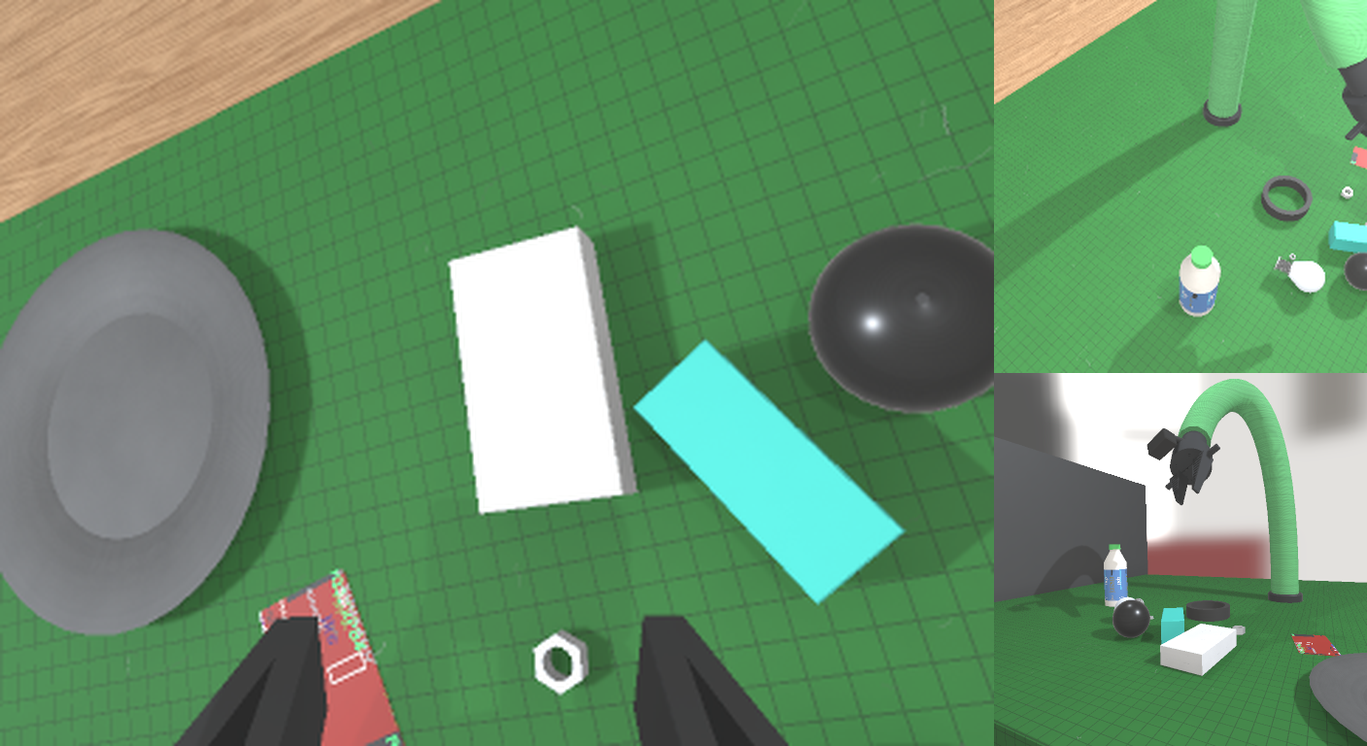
Operator: The point at column 899, row 728 is how far from the nut near column 551, row 671 (inches)? Number only.
Robot: 5.0
Operator: What depth does the camera see the card near column 350, row 679 at (inches)? Number only.
Robot: 14.0
Operator: Tell me which of the nut near column 551, row 671 and the ball near column 916, row 319 is more distant from the lens.
Robot: nut
Operator: Looking at this photo, what's the depth of the box near column 767, row 471 (inches)? Number only.
Robot: 10.3
Operator: The point at column 80, row 465 is how far from the camera (inches)? Number only.
Robot: 17.2
